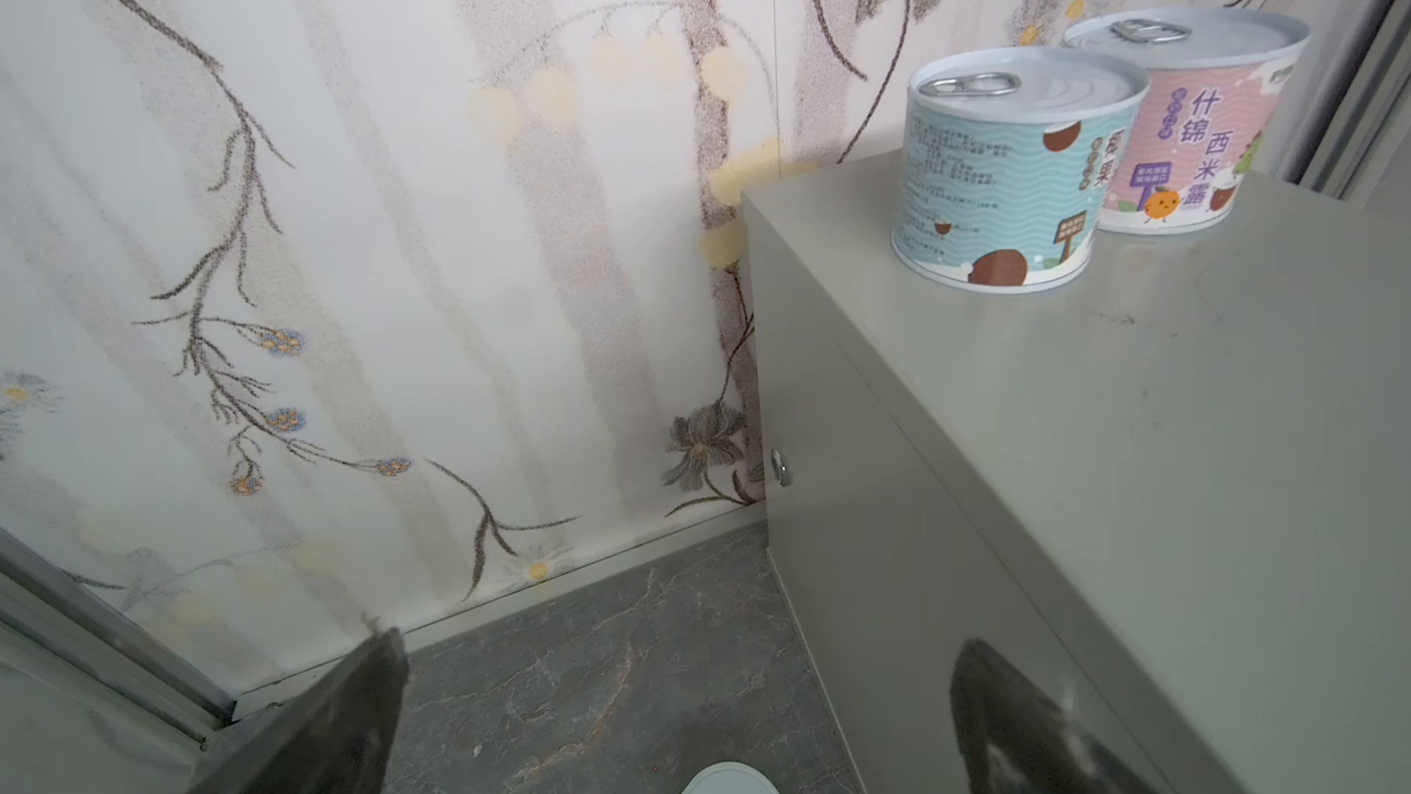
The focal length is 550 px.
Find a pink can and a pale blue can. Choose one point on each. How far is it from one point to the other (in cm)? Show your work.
Pink can: at (1181, 129), depth ≈ 20.2 cm
Pale blue can: at (1003, 170), depth ≈ 18.6 cm
Offset in the image plane ≈ 7.8 cm
Depth offset = 20.2 - 18.6 = 1.6 cm
Total distance = √(offset in the image plane² + depth offset²) = √(7.8² + 1.6²) = 8.0 cm
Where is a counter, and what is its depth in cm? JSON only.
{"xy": [1147, 453], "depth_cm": 15.0}
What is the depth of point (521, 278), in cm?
40.8
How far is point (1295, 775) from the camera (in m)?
0.10
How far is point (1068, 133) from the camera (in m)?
0.17
